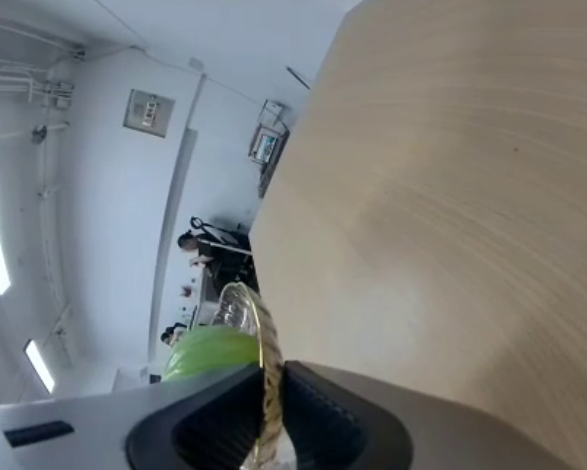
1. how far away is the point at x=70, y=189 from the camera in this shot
2076 mm
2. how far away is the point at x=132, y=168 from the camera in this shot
2277 mm
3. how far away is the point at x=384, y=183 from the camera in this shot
319 mm
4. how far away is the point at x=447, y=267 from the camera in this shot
199 mm
